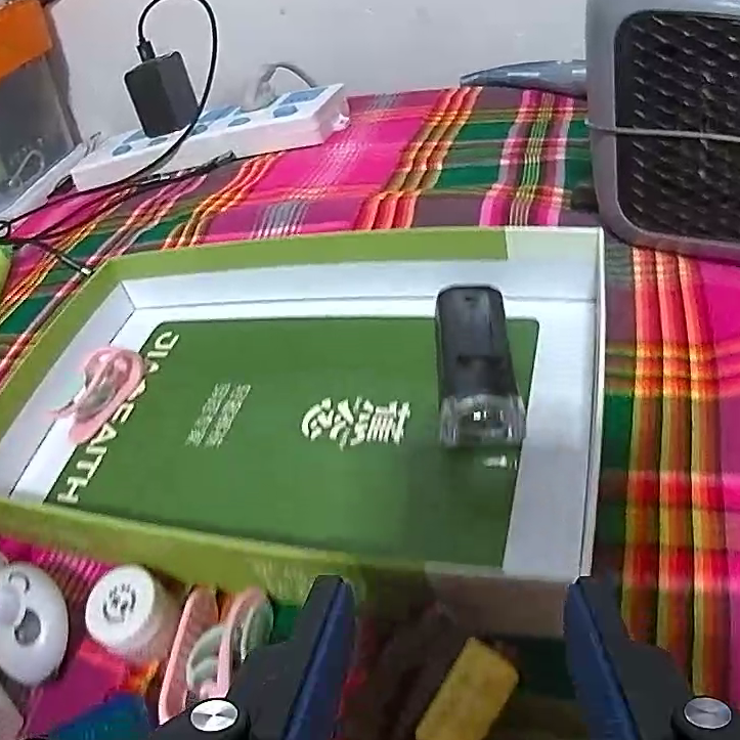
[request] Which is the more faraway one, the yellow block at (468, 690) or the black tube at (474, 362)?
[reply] The black tube.
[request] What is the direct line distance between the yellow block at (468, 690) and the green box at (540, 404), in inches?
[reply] 4.4 inches.
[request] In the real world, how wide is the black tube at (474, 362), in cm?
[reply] 2.4 centimeters.
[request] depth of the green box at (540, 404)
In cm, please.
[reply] 21.5 centimeters.
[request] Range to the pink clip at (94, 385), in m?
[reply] 0.233 meters.
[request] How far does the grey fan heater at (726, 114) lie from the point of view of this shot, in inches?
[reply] 8.0 inches.
